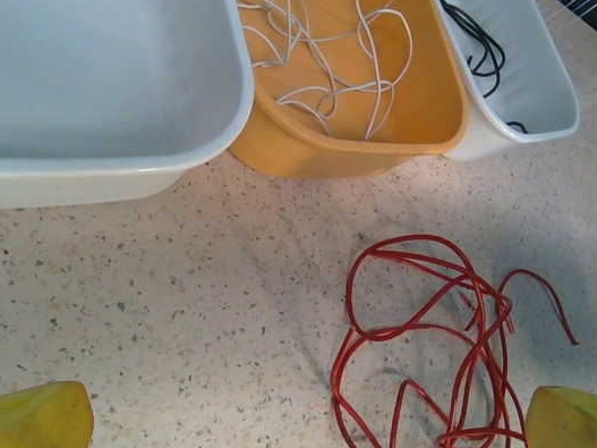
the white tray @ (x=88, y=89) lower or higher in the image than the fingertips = higher
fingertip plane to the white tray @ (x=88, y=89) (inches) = 6.4
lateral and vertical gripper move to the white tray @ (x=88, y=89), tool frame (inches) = left 4.4, up 1.7
